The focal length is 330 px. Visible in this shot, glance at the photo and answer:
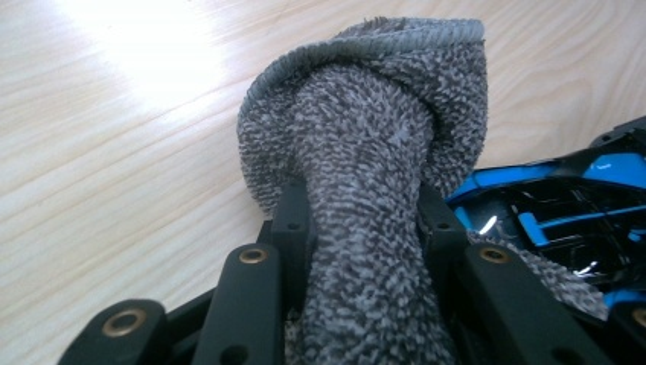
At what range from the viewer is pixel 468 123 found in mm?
90

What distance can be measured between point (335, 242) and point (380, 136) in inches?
1.14

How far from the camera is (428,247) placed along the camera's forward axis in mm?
72

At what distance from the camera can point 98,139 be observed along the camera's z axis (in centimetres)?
14.7

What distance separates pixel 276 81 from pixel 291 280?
5.5 centimetres

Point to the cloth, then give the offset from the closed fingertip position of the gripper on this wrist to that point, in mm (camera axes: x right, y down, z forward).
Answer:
(372,152), offset (2, -15, -35)

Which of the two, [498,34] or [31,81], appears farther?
[498,34]

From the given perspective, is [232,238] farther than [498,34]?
No

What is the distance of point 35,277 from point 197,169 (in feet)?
0.218

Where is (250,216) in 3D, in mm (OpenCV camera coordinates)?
(-30, 14, 135)

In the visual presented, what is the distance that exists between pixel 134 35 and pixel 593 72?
11.52 inches

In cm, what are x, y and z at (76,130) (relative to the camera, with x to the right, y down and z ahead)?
(-11.2, -2.4, 14.9)

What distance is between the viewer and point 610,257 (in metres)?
0.105

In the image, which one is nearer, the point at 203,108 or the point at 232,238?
the point at 232,238

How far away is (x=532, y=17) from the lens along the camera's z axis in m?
0.253

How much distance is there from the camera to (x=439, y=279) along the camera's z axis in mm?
74

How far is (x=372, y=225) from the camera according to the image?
0.069 metres

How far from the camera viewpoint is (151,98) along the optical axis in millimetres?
164
